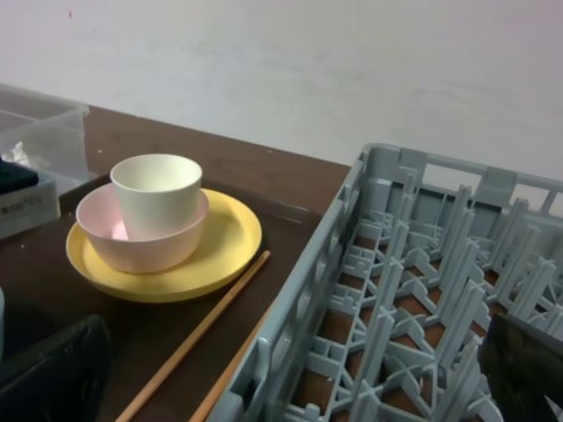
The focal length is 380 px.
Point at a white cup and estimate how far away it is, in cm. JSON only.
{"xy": [156, 179], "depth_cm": 35.5}
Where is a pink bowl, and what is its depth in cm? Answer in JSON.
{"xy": [148, 256], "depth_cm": 32.8}
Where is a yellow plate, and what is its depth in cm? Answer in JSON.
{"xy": [221, 257], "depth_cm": 37.7}
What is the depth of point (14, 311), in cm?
29.9
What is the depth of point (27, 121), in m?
0.474
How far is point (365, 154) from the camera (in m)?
0.414
